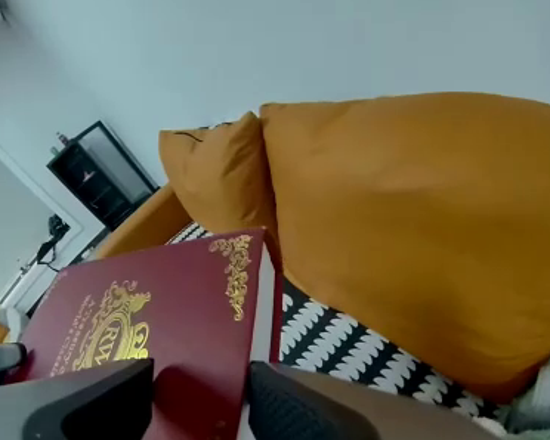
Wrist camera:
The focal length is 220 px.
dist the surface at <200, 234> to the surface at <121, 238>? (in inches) around 12.5 inches
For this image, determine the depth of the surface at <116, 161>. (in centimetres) around 182.0 centimetres
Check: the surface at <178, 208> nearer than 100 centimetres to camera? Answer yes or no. yes
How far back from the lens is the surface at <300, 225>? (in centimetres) around 38.7 centimetres
